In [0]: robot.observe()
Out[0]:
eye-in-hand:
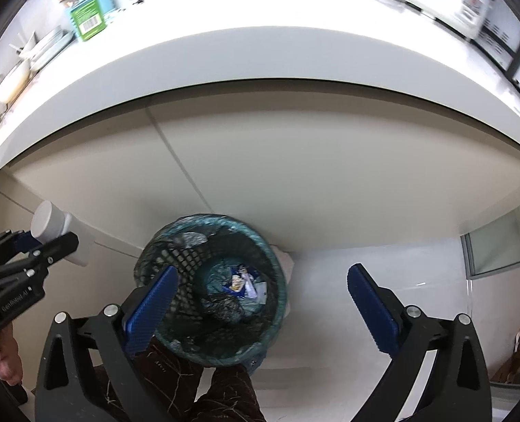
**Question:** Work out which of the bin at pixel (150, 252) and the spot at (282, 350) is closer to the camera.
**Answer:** The bin at pixel (150, 252).

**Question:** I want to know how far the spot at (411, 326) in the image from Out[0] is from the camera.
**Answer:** Approximately 52 mm.

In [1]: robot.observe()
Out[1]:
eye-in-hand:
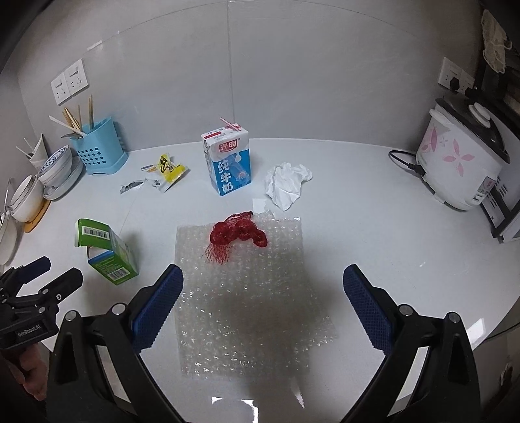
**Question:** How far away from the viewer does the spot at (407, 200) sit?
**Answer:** Close to 339 mm.

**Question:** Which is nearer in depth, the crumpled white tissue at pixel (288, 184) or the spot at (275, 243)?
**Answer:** The spot at (275, 243) is closest.

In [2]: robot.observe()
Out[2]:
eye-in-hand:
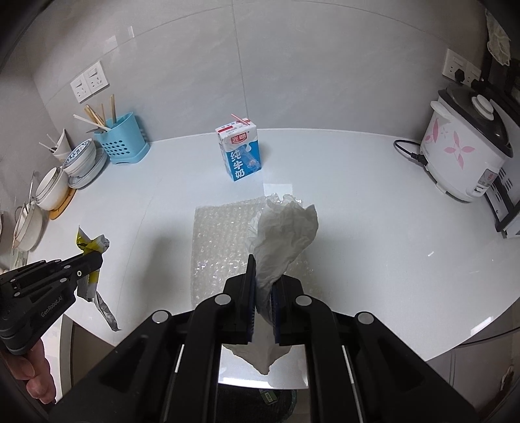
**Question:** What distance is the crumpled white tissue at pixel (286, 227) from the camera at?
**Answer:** Approximately 96 mm.

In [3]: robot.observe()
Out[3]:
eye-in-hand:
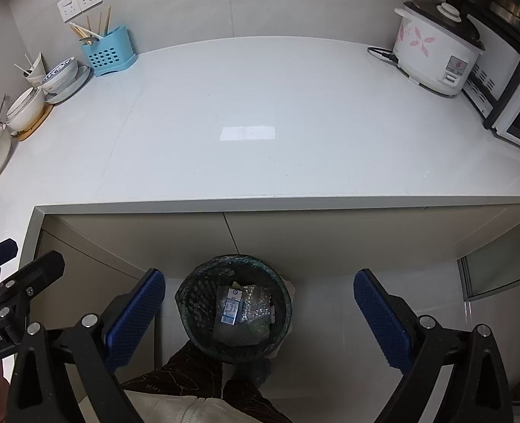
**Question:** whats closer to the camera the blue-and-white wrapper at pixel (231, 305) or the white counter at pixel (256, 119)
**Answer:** The white counter, by the look of it.

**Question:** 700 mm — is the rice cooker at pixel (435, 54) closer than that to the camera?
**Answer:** yes

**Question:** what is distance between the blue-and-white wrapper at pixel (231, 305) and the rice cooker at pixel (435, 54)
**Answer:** Roughly 867 mm.

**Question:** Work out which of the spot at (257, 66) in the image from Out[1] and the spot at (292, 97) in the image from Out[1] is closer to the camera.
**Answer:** The spot at (257, 66) in the image from Out[1], I think.

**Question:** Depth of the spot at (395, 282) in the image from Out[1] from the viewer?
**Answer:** It's about 237 mm away.

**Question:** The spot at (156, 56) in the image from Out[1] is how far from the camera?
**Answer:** Estimated at 276 mm.

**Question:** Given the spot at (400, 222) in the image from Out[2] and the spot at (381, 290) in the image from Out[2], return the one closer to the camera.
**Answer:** The spot at (381, 290) in the image from Out[2] is the nearer one.

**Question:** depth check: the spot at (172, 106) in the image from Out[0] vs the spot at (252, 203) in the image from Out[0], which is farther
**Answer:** The farther one is the spot at (252, 203) in the image from Out[0].

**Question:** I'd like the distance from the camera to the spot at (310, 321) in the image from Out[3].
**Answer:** Depth: 976 mm.

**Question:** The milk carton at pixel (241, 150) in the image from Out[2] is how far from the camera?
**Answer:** 348 mm.

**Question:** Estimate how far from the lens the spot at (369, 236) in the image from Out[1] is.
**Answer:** Roughly 290 mm.

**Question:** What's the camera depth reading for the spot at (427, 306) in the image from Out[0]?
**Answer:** 708 mm from the camera.

